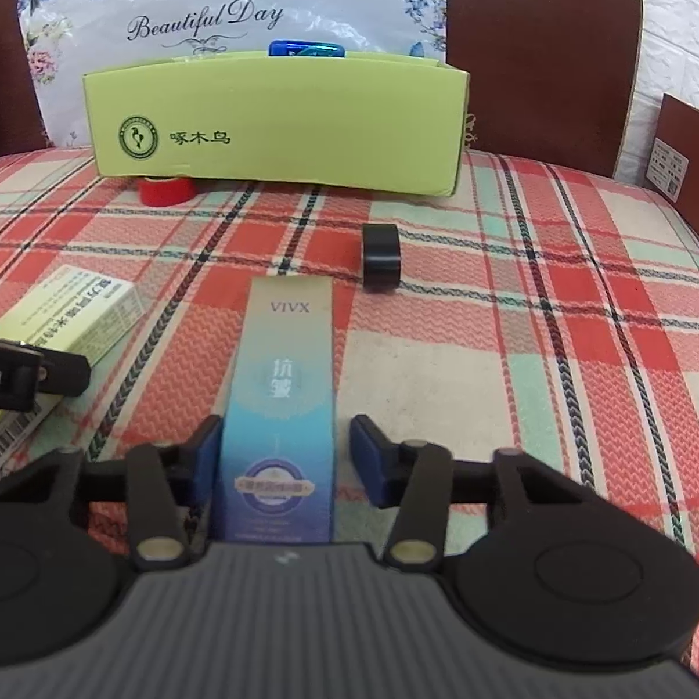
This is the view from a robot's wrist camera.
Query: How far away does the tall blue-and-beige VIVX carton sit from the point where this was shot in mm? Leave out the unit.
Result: 135
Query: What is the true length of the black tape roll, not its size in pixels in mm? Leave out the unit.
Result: 36
